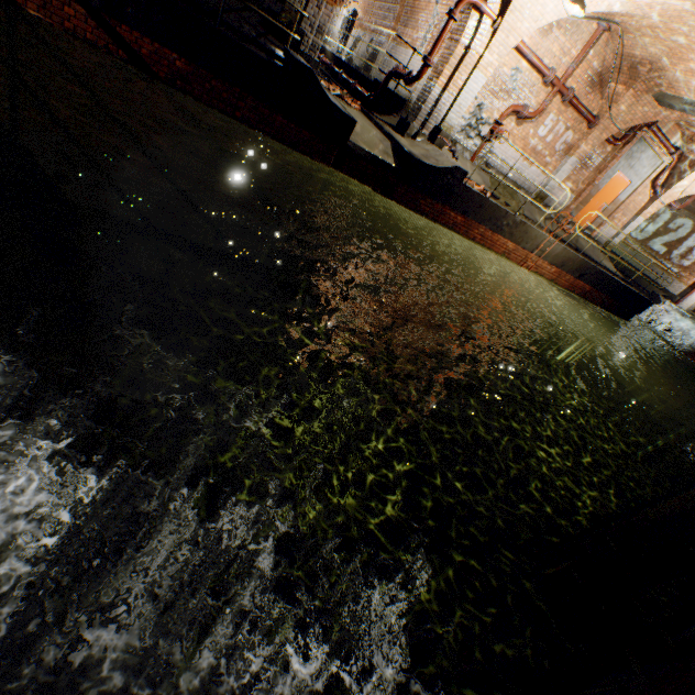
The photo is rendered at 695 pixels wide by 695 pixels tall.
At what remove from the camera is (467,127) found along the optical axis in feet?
35.2

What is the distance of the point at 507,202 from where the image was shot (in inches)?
450

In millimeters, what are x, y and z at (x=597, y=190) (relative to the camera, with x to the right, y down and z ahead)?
(9503, -5948, 13474)

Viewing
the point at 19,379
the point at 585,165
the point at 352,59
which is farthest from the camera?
the point at 352,59

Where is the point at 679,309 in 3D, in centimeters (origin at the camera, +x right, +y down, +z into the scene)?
(1911, -217, 2044)

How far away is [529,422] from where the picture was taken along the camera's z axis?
13.6 metres

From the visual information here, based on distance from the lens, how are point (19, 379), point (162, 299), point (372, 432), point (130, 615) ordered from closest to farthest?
point (130, 615), point (19, 379), point (162, 299), point (372, 432)

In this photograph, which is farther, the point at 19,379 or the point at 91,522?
the point at 19,379

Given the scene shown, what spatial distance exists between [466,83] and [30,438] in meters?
12.6

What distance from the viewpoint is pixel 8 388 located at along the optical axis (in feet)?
18.1

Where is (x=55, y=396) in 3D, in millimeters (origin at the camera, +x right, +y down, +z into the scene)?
(-4827, 813, 5775)

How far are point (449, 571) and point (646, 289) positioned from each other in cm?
2243

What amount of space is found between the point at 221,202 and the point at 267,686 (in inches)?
348

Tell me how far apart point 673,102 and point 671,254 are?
15676 mm

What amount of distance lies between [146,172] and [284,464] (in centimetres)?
687

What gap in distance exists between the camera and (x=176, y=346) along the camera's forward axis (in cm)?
753

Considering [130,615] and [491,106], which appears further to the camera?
[491,106]

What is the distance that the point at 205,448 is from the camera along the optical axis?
20.5 ft

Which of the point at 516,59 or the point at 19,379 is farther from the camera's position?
the point at 516,59

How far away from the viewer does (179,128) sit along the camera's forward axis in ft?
23.5

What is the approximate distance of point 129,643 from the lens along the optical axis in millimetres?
4012

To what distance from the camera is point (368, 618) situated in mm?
5447

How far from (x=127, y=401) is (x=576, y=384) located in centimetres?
1948
